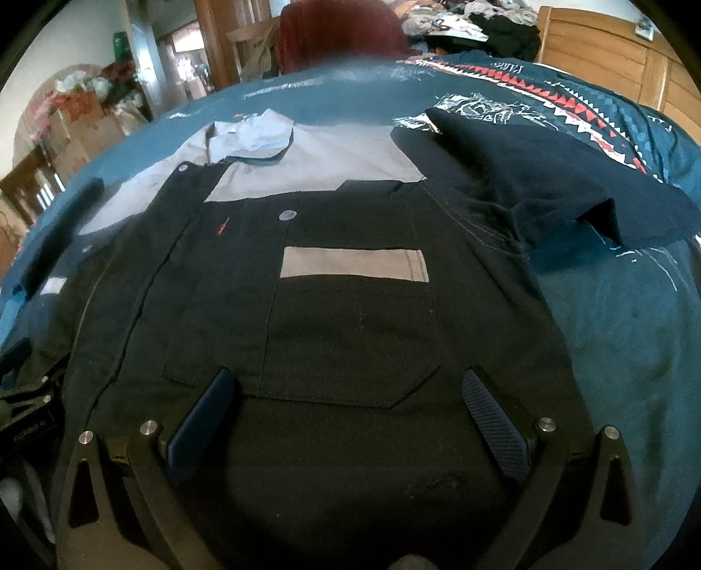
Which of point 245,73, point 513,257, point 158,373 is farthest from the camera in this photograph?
point 245,73

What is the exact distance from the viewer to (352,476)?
0.078m

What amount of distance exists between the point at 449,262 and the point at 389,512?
11.7 cm

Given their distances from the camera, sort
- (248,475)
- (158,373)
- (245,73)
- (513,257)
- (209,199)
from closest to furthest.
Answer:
(248,475) → (158,373) → (513,257) → (209,199) → (245,73)

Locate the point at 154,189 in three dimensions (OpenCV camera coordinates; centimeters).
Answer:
(-23.2, -12.4, 23.9)

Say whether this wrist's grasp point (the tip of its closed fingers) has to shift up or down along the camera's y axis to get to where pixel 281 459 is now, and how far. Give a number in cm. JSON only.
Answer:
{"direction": "down", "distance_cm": 2.4}

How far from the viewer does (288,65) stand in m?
1.004

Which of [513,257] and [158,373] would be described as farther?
[513,257]

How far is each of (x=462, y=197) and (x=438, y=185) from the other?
0.023m

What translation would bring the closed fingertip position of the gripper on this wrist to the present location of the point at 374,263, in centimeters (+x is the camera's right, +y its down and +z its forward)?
(1.1, -5.2, 0.8)

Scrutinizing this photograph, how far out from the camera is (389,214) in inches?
6.24

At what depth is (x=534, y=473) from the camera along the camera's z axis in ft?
0.143

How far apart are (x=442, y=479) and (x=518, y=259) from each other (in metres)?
0.119

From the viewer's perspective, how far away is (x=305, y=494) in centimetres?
7.2

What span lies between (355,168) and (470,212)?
0.114 meters

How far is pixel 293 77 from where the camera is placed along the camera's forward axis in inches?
27.23

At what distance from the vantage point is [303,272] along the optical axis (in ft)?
0.451

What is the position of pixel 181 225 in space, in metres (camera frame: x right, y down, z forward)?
(-0.139, -0.056, 0.186)

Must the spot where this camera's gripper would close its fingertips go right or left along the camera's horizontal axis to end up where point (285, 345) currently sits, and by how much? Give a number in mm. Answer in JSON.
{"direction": "left", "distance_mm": 30}

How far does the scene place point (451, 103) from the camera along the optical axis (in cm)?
29.8

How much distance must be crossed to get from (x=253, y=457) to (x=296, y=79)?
0.944 m

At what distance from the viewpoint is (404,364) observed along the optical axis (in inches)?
4.11

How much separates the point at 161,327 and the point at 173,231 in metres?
0.098

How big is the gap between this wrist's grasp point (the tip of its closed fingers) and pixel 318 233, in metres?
0.078

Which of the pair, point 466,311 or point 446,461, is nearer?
point 446,461

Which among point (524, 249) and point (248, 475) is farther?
point (524, 249)

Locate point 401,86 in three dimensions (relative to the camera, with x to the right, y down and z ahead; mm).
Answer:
(101, -412, 413)
